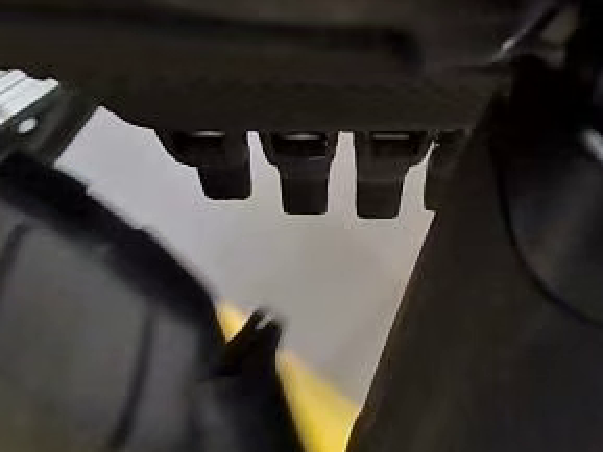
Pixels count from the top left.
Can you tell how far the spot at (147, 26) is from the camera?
58mm
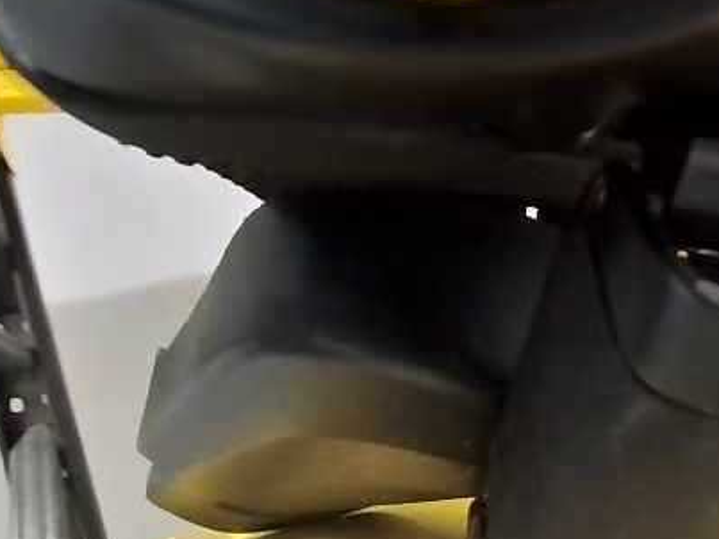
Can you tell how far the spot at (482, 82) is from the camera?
52mm
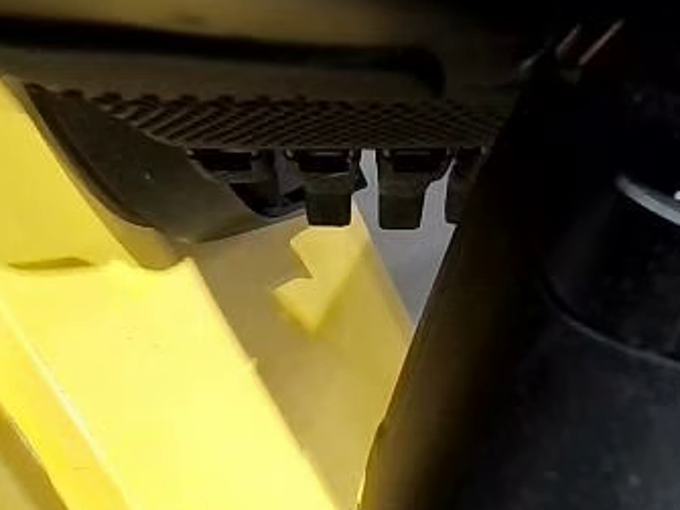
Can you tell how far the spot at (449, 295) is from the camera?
70mm
